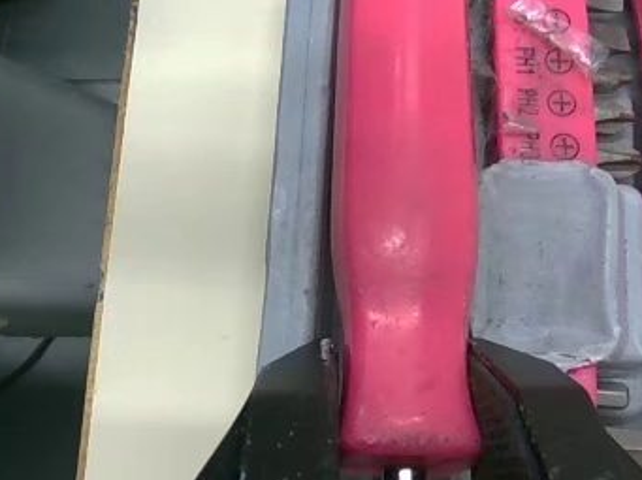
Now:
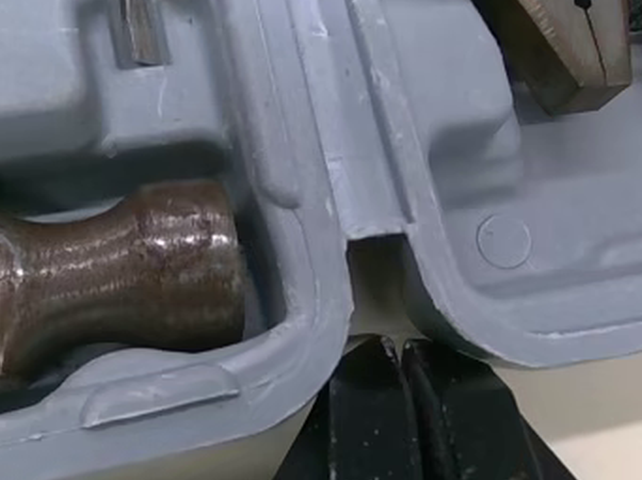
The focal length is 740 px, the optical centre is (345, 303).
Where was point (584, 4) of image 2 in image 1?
out of view
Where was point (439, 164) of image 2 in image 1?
out of view
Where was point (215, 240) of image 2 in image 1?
out of view
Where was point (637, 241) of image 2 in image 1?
out of view
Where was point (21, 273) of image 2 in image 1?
out of view
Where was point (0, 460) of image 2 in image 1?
out of view
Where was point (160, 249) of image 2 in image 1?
out of view
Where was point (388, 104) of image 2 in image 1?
out of view
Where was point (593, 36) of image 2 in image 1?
out of view
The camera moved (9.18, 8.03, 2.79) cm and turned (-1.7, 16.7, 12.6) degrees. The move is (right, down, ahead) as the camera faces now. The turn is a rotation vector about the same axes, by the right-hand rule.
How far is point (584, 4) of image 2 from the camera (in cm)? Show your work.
Match in image 1: out of view, so can't triangulate
Depth by eye ≈ 9.8 cm
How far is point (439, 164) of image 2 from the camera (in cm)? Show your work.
Match in image 1: out of view, so can't triangulate
Depth by eye ≈ 9.7 cm
